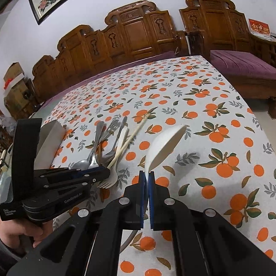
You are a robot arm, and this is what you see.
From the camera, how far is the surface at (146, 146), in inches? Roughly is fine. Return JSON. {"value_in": 9}
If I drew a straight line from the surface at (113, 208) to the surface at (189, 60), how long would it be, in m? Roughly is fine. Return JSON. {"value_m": 0.61}
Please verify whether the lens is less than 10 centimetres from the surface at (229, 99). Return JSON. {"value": false}
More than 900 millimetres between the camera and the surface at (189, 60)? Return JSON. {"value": false}
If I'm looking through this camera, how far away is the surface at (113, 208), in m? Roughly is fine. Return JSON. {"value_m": 0.07}
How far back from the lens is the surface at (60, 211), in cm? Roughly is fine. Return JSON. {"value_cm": 10}
